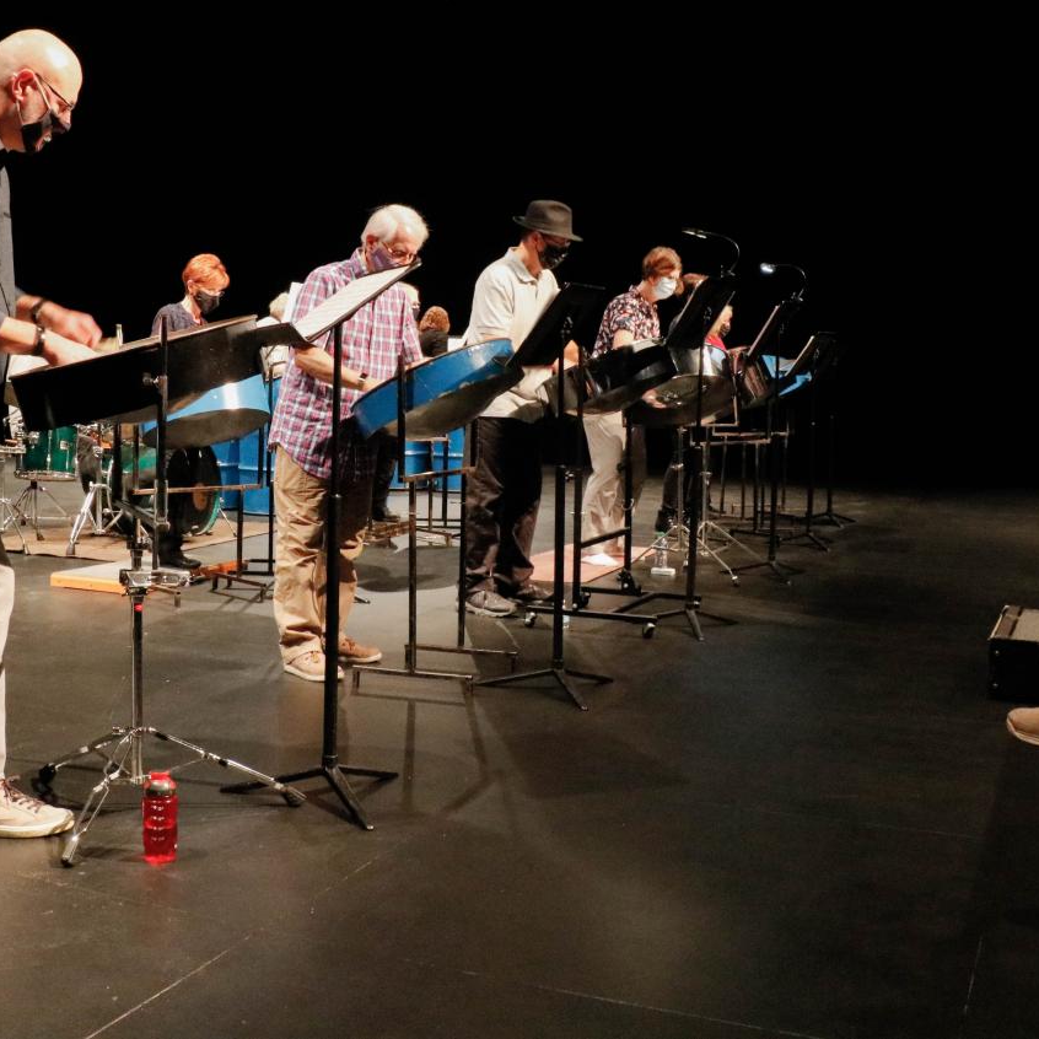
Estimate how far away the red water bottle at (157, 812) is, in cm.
245.1
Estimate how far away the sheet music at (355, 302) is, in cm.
267.2
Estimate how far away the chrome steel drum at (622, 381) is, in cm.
427.3
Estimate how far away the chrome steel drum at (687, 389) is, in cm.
488.7
